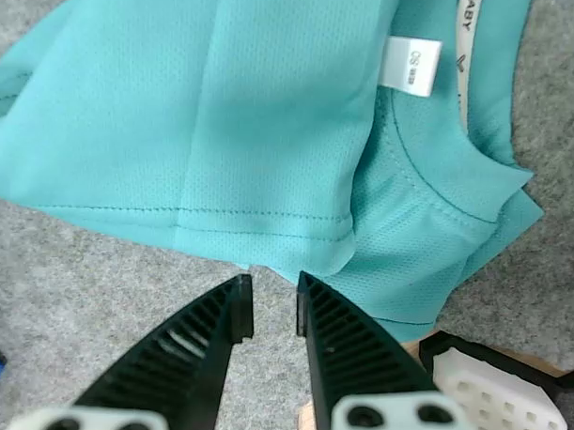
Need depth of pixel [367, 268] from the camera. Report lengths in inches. ~6.4 inches.
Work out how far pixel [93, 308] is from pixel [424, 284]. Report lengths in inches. ~5.4 inches.
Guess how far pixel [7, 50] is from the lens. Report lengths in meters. ~0.145 meters.
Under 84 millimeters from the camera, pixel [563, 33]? Nope.
